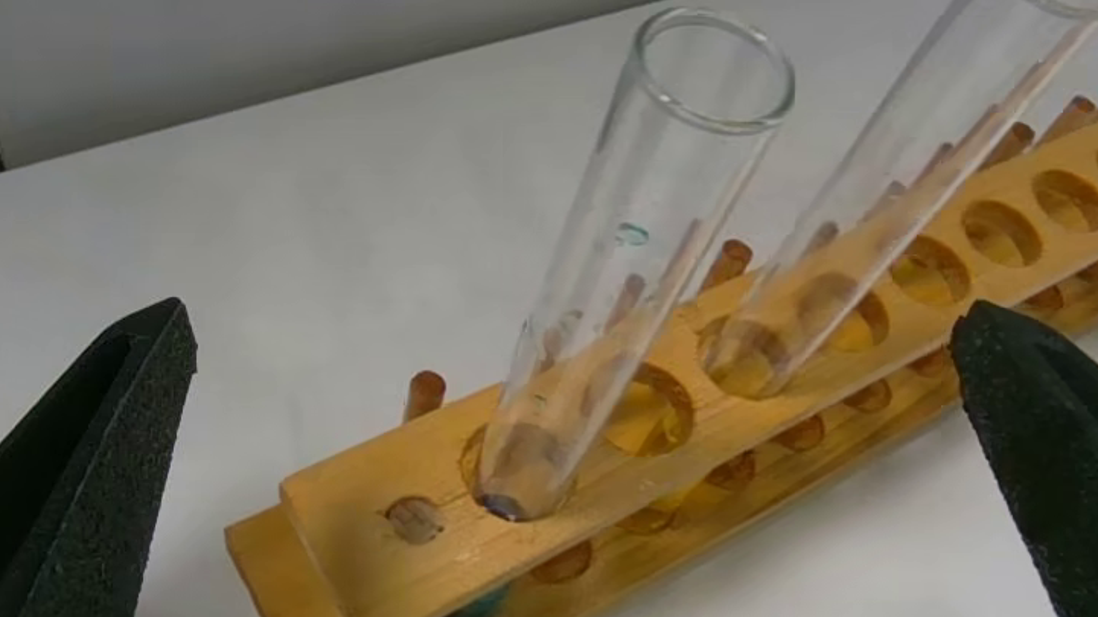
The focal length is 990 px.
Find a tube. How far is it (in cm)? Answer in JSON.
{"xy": [1033, 0], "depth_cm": 12.5}
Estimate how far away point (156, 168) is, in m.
0.339
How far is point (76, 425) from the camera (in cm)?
9.7
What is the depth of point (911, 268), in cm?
24.9
